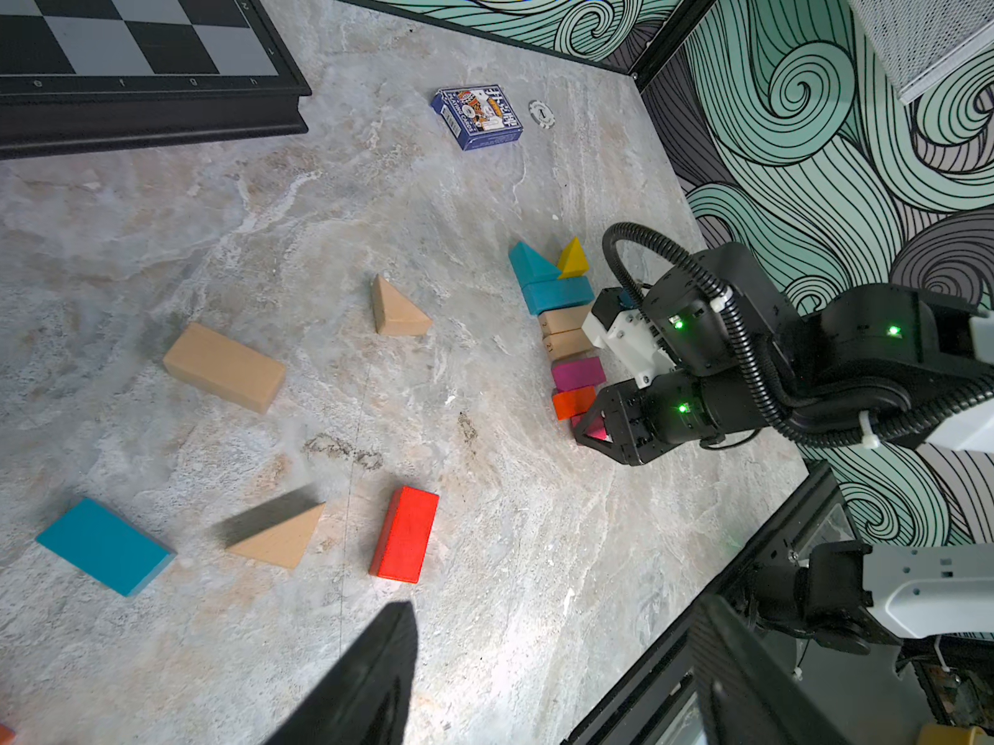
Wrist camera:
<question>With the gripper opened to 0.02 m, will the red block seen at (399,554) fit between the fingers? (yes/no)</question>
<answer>No</answer>
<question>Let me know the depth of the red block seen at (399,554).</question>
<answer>0.290 m</answer>
